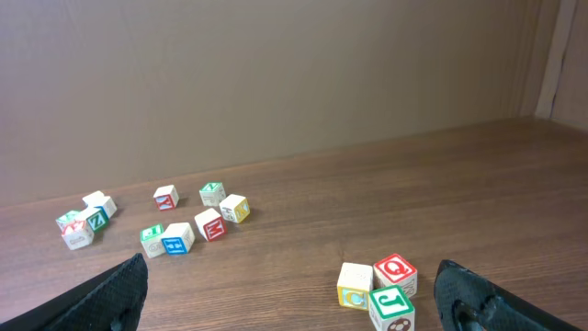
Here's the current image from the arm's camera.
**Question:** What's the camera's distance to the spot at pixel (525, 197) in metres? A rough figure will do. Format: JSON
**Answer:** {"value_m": 0.39}

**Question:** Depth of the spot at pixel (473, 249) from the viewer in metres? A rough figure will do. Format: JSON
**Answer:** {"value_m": 0.33}

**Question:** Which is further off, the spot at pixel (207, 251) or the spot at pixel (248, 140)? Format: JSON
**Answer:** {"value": "spot at pixel (248, 140)"}

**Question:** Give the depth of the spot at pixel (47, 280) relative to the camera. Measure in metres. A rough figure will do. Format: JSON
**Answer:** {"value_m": 0.40}

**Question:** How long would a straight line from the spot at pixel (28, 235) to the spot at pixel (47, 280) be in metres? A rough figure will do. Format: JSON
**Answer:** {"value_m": 0.17}

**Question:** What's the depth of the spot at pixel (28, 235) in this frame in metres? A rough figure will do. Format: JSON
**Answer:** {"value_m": 0.51}

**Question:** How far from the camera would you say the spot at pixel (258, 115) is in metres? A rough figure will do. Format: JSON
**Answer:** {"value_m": 0.60}

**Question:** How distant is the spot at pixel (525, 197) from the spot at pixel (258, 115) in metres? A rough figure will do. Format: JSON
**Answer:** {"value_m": 0.45}

